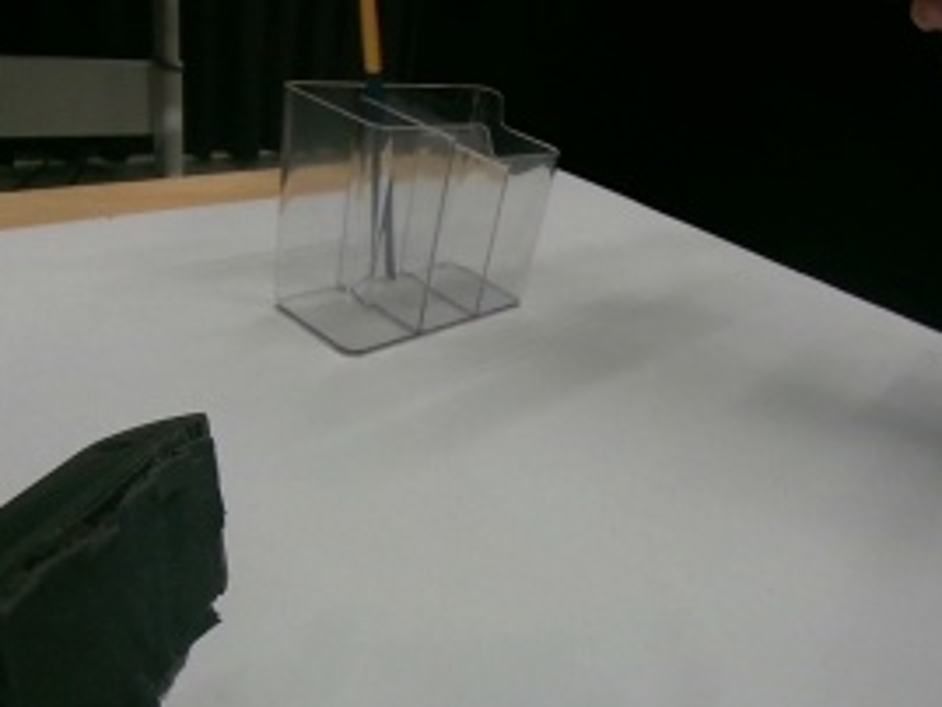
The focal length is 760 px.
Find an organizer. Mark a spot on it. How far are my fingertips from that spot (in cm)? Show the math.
Where the fingertips would meet: pixel (586, 470), depth ≈ 11.4 cm
Organizer: pixel (404, 211), depth ≈ 31.8 cm
Ahead = object depth - fingertip depth = 31.8 - 11.4 = 20.4 cm
Right of the fingertips ≈ -5.9 cm
Down from the fingertips ≈ -9.5 cm
Total distance = sqrt(ahead^2 + right^2 + down^2) = sqrt(20.4^2 + (-5.9)^2 + (-9.5)^2) = 23.3 cm
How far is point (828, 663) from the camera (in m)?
0.248
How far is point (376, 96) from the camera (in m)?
0.347
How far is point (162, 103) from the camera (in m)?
1.633
